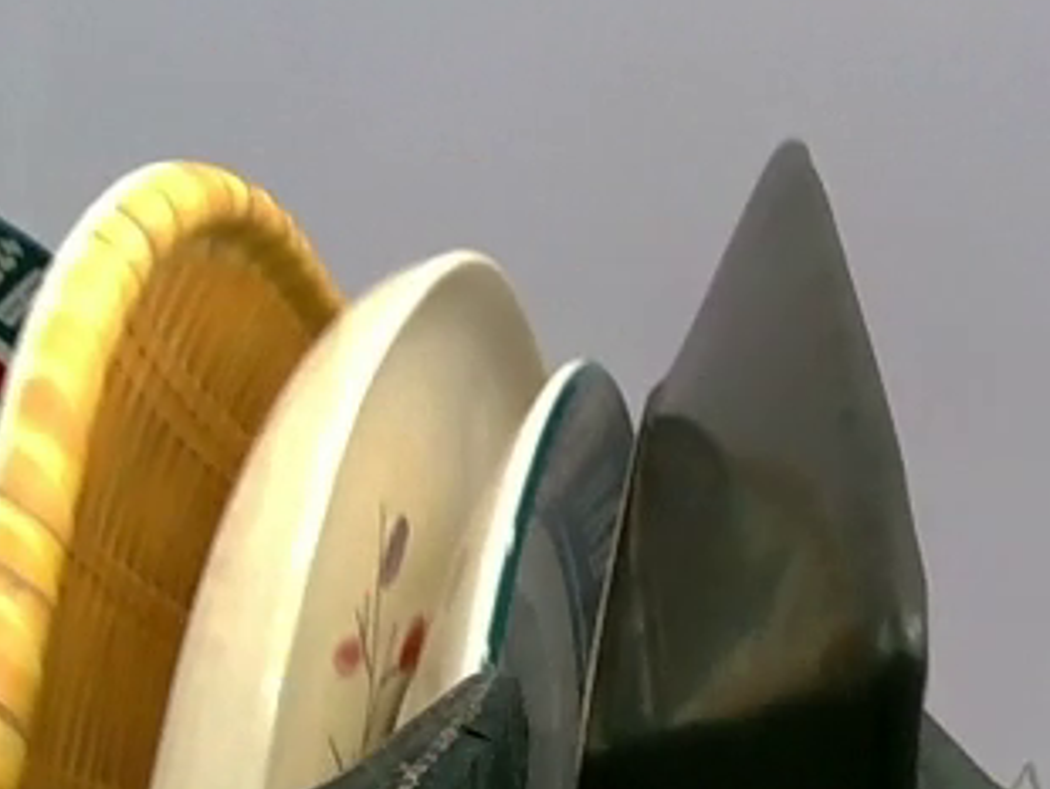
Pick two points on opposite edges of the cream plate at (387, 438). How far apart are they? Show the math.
Physical size ≈ 2.9 cm
Opposite edges: (222, 526), (427, 615)
Apparent size = √((427 − 222)² + (615 − 526)²) = 223 px
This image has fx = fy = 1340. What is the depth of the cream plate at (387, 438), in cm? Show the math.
Distance = focal length × physical size / apparent size = 1340 × 2.9 / 223 = 17.4 cm
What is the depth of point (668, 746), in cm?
11.8
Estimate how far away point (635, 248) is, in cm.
43.6
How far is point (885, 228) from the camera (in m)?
0.433
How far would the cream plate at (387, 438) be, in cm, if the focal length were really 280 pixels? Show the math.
Distance = focal length × physical size / apparent size = 280 × 2.9 / 223 = 3.6 cm
